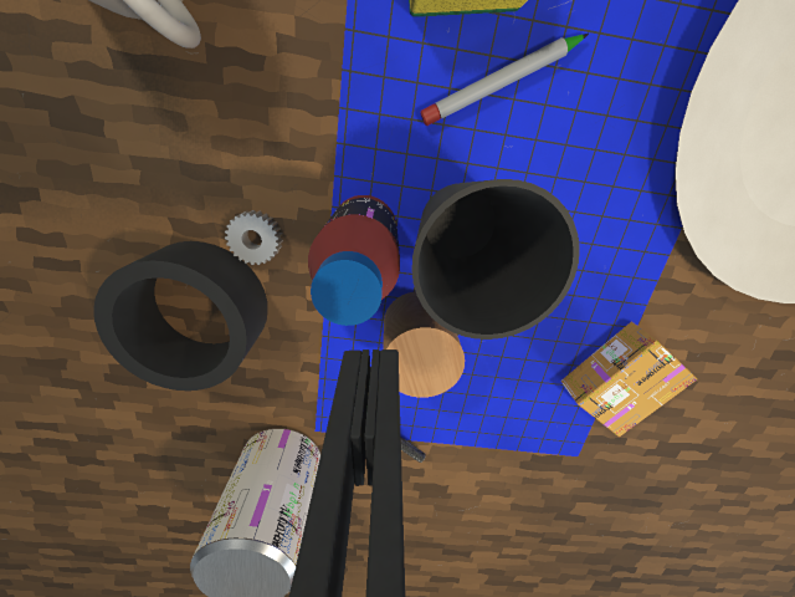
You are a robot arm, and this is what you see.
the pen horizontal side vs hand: Right
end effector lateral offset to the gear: Left: 99 mm
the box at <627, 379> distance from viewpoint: 288 mm
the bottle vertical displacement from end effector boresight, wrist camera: Up: 23 mm
